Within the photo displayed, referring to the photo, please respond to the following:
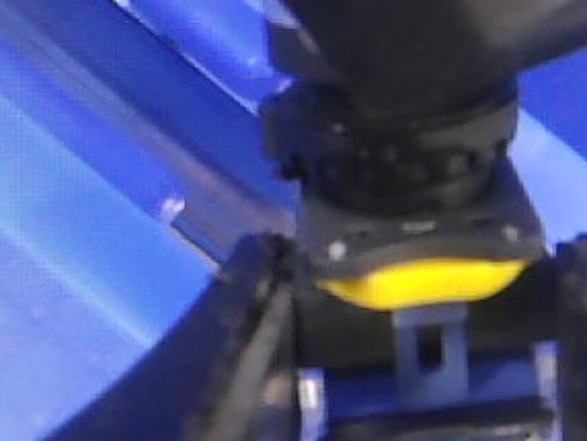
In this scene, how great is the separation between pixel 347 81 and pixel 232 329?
0.027m

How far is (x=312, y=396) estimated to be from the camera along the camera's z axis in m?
0.082

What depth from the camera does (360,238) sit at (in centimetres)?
11.1

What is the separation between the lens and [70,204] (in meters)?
0.160

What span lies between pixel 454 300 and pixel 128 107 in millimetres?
102

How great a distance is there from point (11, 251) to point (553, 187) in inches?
7.47

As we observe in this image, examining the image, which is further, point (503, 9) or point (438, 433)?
point (438, 433)

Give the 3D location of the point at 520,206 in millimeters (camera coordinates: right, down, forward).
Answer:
(26, -1, 115)

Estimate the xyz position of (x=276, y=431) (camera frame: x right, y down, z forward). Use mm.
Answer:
(-1, 15, 77)

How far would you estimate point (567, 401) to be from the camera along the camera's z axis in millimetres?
79

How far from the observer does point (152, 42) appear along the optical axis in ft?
0.670

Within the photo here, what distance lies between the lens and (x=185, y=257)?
0.162 m

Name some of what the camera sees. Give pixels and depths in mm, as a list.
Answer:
- yellow button (419, 282): 111 mm

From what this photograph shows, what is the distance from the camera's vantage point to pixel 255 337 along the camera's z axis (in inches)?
4.02

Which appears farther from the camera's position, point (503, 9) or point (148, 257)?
point (148, 257)

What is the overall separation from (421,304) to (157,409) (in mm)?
41

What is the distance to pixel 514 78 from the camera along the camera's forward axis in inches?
4.65

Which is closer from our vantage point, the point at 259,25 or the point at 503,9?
the point at 503,9
